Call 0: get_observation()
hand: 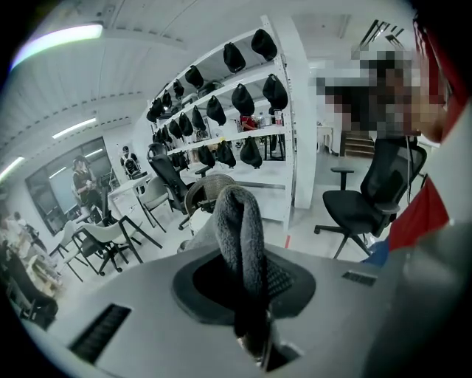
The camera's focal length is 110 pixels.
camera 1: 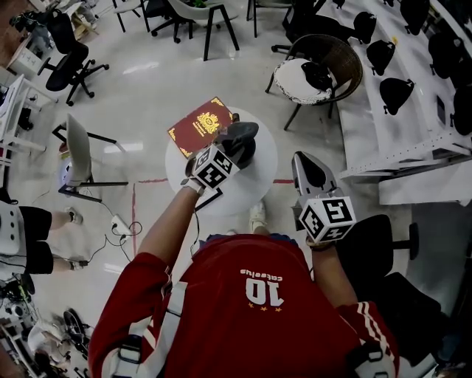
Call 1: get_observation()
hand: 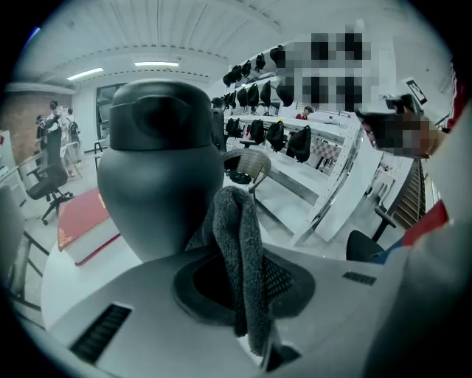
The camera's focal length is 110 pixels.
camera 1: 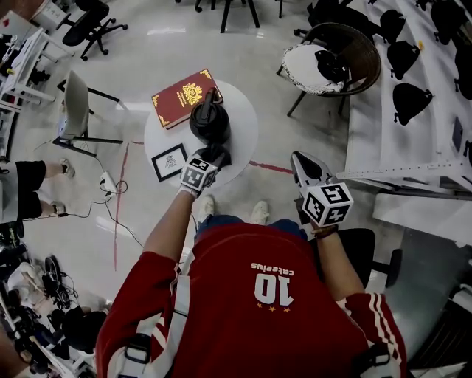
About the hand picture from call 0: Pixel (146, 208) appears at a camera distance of forty-nine inches.
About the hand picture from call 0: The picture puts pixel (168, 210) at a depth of seventy-seven inches.
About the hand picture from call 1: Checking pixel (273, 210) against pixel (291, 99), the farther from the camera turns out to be pixel (273, 210).
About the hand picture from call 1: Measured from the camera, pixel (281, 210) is forty-four inches away.
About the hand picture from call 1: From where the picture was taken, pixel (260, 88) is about forty-one inches away.
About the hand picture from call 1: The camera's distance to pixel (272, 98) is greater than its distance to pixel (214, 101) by thirteen inches.
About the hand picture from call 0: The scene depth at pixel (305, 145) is forty-one inches.
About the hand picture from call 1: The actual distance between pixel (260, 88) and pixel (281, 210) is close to fifty-seven inches.
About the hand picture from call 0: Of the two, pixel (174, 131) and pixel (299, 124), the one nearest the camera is pixel (299, 124).
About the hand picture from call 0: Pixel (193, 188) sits forty-four inches from the camera.
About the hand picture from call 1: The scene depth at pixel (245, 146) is forty-seven inches.
